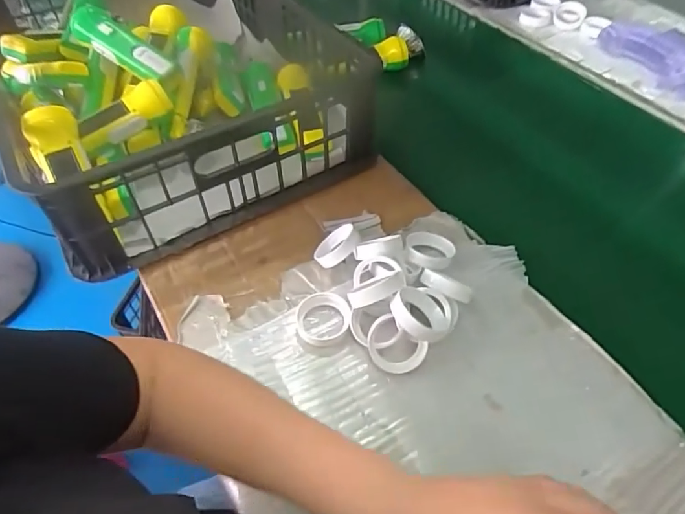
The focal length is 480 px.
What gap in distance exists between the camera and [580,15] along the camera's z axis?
887mm

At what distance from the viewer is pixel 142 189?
59.5 centimetres

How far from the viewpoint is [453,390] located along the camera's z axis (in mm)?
434

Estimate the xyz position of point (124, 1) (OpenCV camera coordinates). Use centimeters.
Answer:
(-40.7, -47.7, 90.4)

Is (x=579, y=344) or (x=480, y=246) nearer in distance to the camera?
(x=579, y=344)

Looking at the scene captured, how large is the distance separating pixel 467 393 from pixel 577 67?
646 mm

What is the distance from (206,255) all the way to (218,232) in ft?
0.112

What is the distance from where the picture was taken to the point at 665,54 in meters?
0.754

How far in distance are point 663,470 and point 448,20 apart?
95.1cm

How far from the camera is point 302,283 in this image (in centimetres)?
51.4

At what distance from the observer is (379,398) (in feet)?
1.410

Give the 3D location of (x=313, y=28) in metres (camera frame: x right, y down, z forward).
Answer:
(-0.048, -0.381, 0.807)

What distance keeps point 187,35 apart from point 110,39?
98mm

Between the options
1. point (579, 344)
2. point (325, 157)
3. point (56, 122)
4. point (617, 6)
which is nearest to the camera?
point (579, 344)

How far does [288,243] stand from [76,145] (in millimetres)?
248

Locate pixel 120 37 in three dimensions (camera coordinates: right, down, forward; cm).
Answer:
(-29.4, -29.1, 64.0)

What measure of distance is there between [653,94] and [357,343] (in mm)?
635

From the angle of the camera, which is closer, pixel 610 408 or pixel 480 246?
pixel 610 408

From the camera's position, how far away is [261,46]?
31.24 inches

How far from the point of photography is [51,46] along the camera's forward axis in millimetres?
677

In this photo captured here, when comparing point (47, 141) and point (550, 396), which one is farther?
point (47, 141)

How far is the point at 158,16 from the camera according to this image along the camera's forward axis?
695 millimetres

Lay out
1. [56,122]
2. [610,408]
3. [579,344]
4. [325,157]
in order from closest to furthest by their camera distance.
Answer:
1. [610,408]
2. [579,344]
3. [56,122]
4. [325,157]
